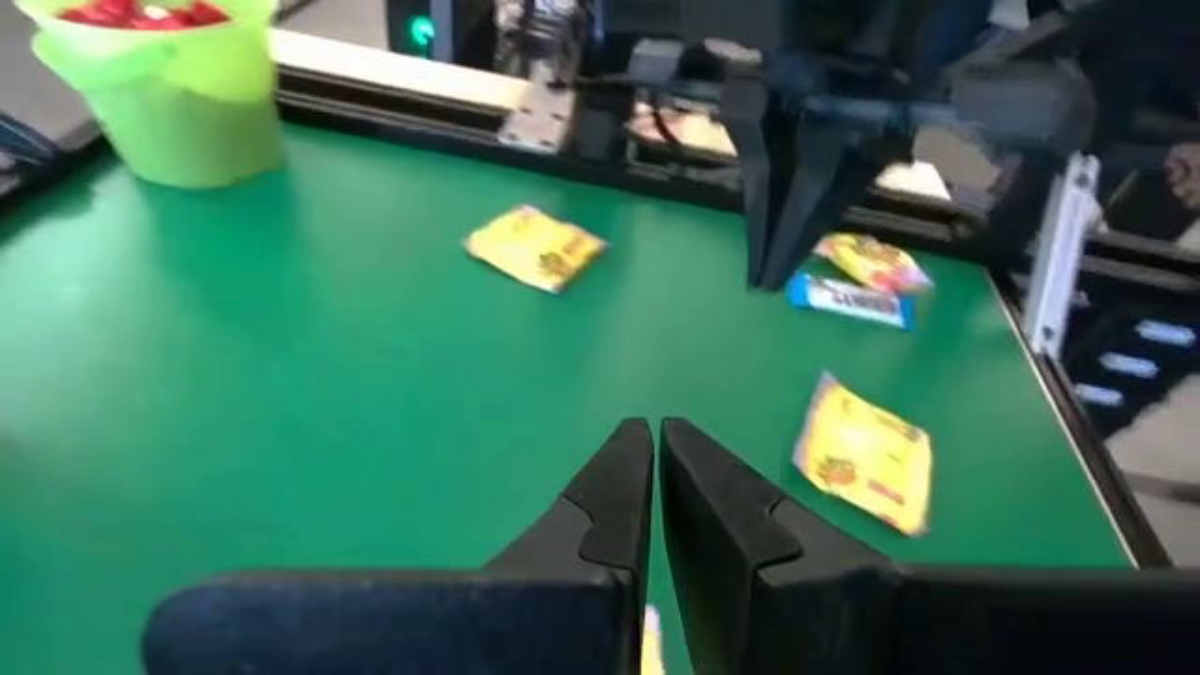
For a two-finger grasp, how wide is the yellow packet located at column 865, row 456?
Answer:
Approx. 7 cm
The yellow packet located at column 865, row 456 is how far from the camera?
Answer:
Approx. 35 cm
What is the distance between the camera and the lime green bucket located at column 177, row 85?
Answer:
Approx. 39 cm
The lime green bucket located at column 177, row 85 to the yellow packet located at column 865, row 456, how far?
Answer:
Approx. 49 cm
